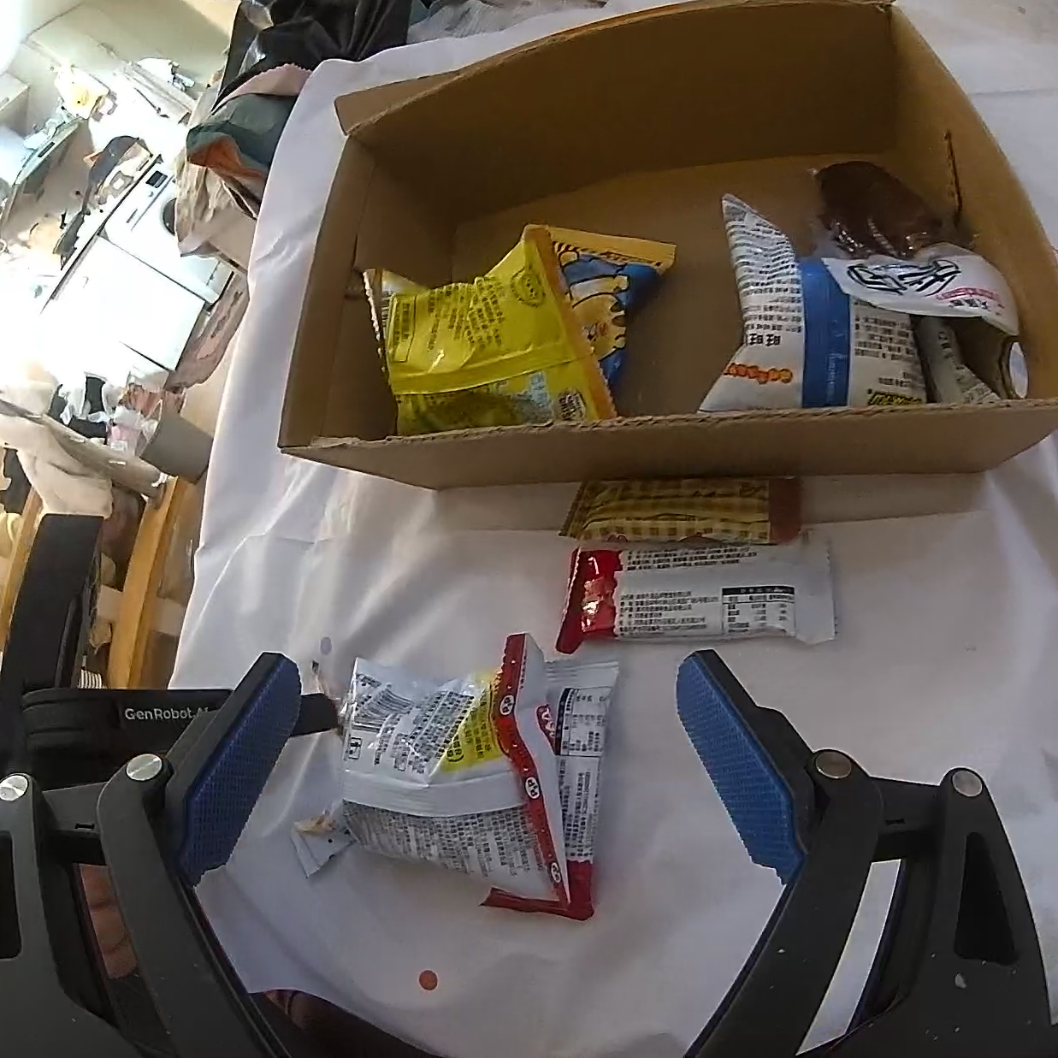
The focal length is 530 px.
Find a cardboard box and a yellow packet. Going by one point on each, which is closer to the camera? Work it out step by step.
Cardboard box: at (625, 125), depth ≈ 20.0 cm
Yellow packet: at (497, 349), depth ≈ 17.8 cm
Comparison: 17.8 < 20.0
Answer: yellow packet
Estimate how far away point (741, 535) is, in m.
0.173
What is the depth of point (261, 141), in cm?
42.3
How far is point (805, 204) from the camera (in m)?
0.187
